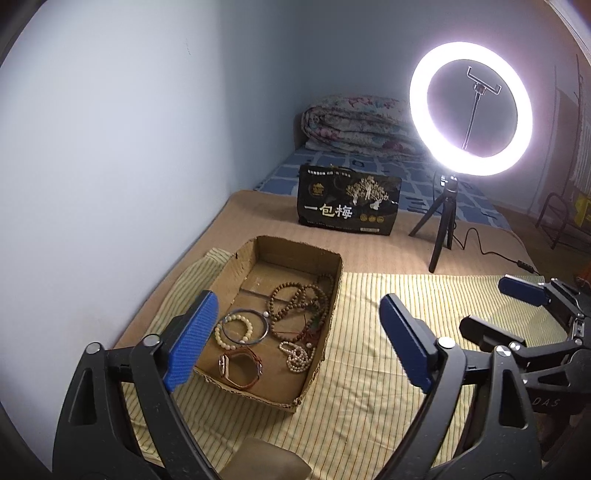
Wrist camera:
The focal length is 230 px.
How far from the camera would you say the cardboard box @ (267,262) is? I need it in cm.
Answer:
Seen from the camera, the cardboard box @ (267,262) lies at a depth of 43.2 cm.
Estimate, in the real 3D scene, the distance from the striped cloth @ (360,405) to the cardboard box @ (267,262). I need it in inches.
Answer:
A straight line from the striped cloth @ (360,405) to the cardboard box @ (267,262) would be 11.9 in long.
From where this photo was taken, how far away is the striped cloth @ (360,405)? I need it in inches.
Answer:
Seen from the camera, the striped cloth @ (360,405) lies at a depth of 8.8 in.
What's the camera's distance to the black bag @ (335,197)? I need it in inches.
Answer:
The black bag @ (335,197) sits 20.1 in from the camera.
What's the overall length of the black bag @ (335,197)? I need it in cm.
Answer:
The physical length of the black bag @ (335,197) comes to roughly 23.3 cm.
